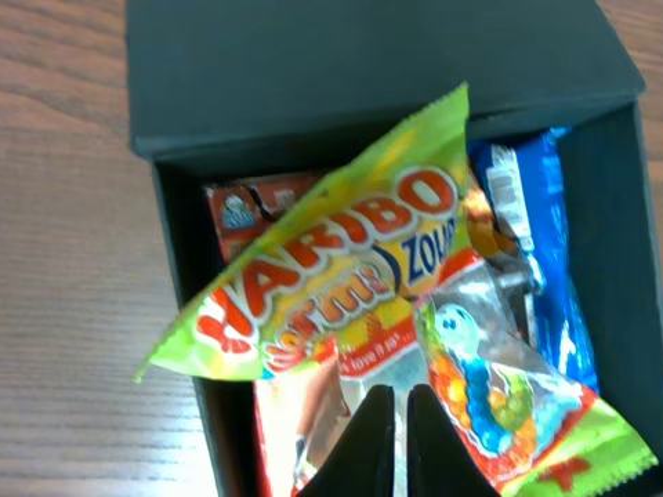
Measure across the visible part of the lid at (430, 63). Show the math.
Physical size ≈ 19.8 cm
Edges: (128, 79), (628, 54)
Size in the image = √((628 - 128)² + (79 - 54)²) = 501 px
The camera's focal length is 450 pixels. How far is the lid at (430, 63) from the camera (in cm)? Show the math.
Depth = focal length · physical size / size in the image = 450 · 19.8 / 501 = 17.8 cm
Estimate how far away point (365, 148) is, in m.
0.182
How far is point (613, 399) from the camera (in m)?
0.231
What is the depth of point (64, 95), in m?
0.209
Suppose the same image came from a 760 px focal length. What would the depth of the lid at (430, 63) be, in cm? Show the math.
Depth = focal length · physical size / size in the image = 760 · 19.8 / 501 = 30.0 cm
